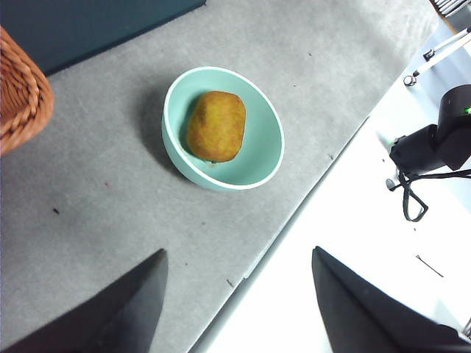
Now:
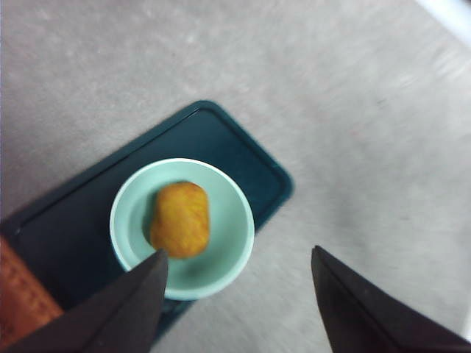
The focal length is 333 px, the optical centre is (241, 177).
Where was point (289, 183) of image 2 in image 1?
out of view
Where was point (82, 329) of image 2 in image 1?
on the gripper
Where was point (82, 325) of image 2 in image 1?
on the gripper
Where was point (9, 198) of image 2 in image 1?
out of view
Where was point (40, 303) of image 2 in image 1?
out of view
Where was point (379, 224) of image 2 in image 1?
[288, 51]
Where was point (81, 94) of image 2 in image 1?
out of view
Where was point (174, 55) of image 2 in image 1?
out of view
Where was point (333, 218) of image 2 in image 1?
[247, 34]
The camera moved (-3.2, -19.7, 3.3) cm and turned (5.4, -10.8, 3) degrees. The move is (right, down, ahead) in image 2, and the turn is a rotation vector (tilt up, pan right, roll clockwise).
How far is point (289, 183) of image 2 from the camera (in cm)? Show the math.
Same point in image 1: out of view, so can't triangulate
Estimated depth ≈ 40.4 cm
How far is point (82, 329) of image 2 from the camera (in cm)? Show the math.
Same point in image 1: it moves with the camera, so can't triangulate
Estimated depth ≈ 7.4 cm
